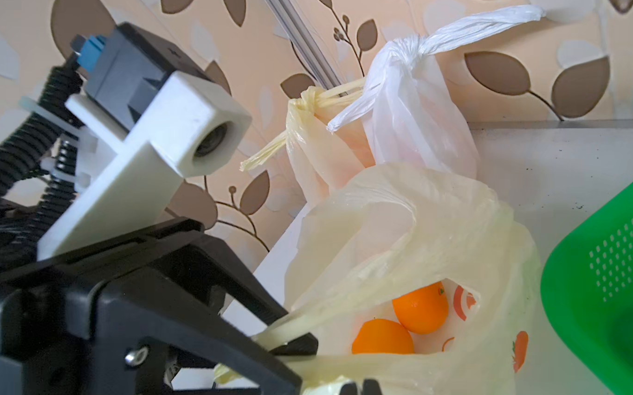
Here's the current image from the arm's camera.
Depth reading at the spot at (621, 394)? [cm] 17.8 centimetres
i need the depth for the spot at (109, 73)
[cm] 14.3 centimetres
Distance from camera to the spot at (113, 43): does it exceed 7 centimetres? yes
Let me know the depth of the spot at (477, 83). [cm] 53.9 centimetres
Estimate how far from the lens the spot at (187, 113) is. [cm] 13.8 centimetres
